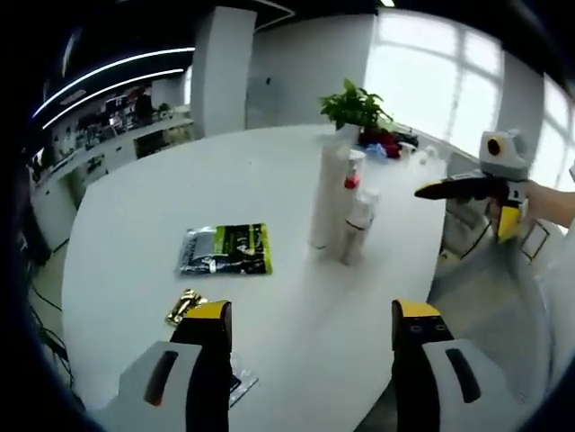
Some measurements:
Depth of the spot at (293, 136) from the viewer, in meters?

Approx. 1.034m

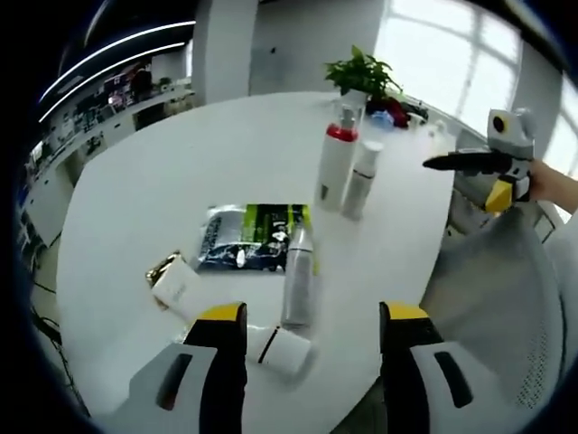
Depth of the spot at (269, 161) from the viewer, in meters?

Approx. 0.396m

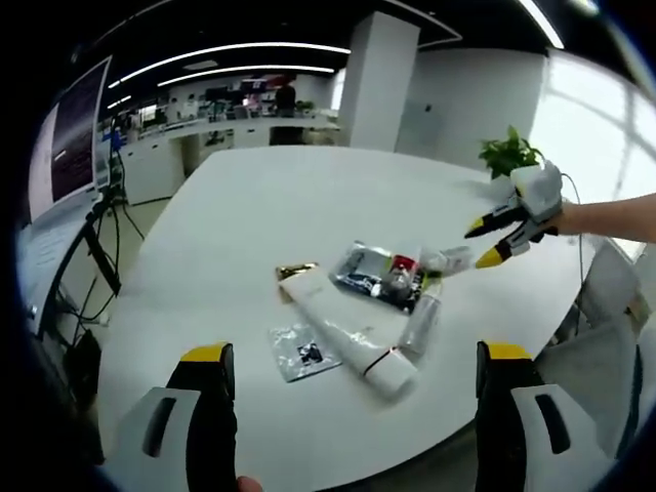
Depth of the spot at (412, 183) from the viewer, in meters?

Approx. 0.722m

